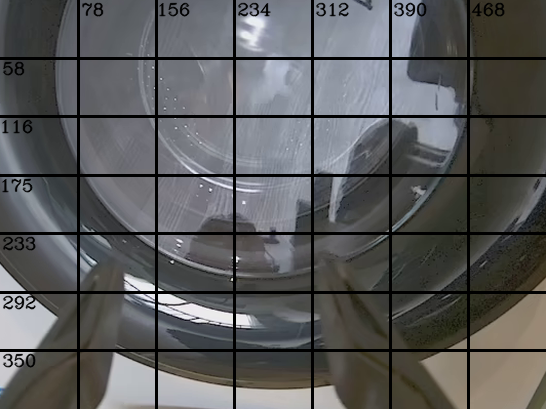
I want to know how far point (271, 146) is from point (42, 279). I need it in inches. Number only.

8.6

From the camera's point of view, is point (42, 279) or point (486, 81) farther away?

point (42, 279)

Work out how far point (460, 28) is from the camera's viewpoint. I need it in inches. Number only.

13.6

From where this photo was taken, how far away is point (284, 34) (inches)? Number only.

14.1

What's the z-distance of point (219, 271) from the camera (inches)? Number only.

17.7

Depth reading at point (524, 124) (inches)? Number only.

13.6

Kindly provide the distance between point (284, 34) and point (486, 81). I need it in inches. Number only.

5.5

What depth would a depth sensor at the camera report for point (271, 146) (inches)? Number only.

15.8

